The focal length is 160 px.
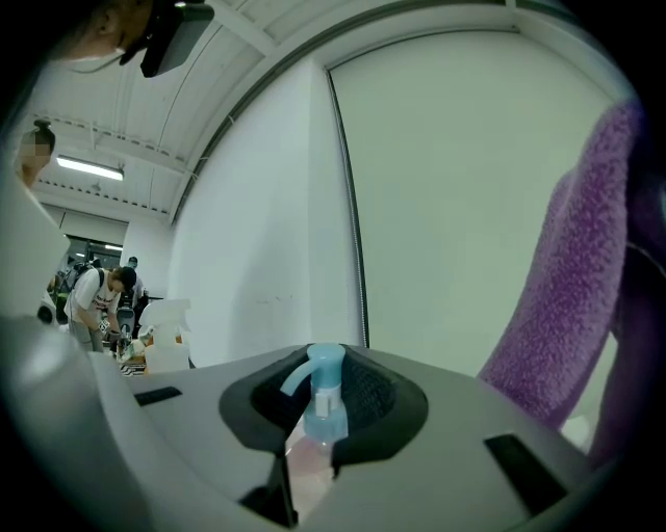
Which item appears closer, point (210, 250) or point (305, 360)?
point (305, 360)

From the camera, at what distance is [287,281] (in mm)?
266

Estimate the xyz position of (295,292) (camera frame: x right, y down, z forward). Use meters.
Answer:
(-0.058, 0.040, 0.253)

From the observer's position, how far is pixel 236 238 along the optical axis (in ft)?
1.36

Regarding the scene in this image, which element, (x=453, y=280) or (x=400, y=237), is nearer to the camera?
(x=453, y=280)

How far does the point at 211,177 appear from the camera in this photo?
0.89m

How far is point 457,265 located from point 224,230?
686 mm

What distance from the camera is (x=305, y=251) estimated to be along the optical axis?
0.25 metres

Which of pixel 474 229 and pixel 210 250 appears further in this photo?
pixel 210 250

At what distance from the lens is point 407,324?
0.30 metres

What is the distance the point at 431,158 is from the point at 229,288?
2.108ft

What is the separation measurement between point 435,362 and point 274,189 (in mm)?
524

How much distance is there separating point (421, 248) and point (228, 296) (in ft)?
1.67

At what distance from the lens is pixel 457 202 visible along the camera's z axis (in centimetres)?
27.2

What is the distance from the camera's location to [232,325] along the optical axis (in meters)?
0.37

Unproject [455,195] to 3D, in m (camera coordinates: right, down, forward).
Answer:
(0.278, -0.161, 0.275)

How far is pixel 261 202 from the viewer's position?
36.2 centimetres

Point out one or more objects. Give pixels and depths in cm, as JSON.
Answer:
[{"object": "bottle", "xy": [324, 400], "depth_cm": 8.7}]
